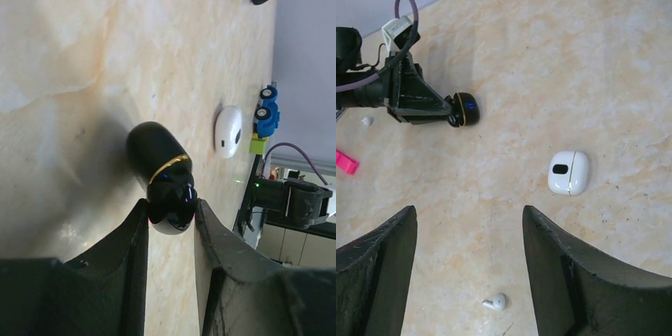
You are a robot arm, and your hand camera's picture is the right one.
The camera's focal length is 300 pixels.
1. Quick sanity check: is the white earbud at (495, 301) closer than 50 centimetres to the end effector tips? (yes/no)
Yes
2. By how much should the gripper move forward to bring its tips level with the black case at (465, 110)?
Around 0.280 metres to go.
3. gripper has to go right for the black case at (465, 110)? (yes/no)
No
